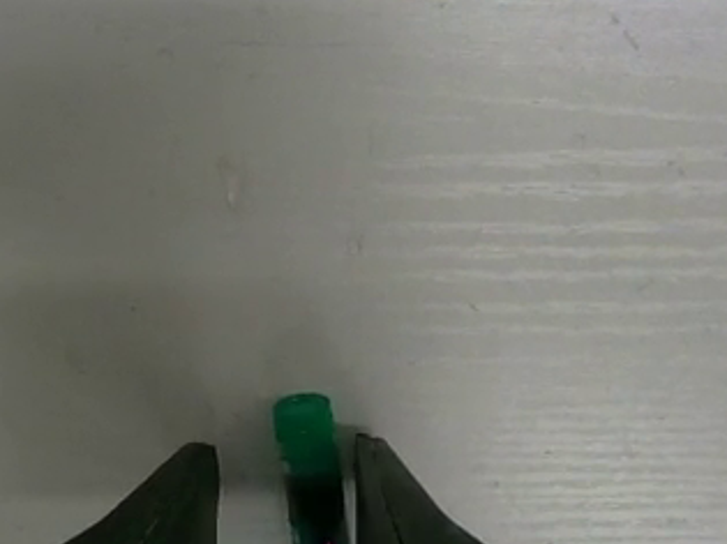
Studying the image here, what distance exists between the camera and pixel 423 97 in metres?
0.136

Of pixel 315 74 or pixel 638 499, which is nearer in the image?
pixel 315 74

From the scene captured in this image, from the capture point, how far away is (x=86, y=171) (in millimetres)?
135

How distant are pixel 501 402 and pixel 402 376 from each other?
0.67 inches

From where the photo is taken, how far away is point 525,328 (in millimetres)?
146

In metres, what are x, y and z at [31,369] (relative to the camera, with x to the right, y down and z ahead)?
(-0.053, 0.016, 0.143)

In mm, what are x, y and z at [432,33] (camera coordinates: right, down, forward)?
(10, -34, 133)

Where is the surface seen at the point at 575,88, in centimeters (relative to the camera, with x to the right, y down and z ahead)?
(3.1, -2.7, 13.7)

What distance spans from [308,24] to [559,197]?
0.045 m

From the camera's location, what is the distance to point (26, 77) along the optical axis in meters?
0.131

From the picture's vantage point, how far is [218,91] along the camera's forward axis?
133 millimetres

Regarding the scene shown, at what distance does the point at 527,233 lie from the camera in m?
0.142

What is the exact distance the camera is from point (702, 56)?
0.137m

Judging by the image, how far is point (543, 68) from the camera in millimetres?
136

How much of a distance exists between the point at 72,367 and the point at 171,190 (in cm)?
3.3

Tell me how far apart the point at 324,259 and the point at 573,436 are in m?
0.052

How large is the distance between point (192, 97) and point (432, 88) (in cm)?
3.5

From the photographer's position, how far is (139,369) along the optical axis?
0.144 m
